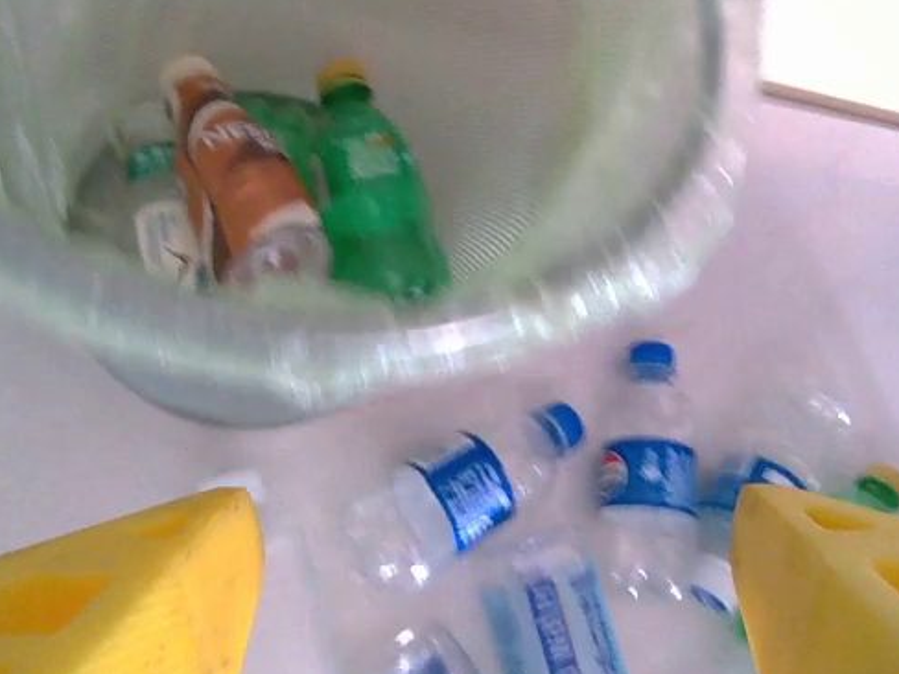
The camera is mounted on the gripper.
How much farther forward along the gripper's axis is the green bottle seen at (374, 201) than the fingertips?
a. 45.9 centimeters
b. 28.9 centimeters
b
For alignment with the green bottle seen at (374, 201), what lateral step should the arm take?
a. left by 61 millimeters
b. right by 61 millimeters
a
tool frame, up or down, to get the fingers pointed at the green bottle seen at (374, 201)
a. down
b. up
a
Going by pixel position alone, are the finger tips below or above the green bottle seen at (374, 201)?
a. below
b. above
a
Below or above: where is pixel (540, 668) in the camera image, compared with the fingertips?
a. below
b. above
a
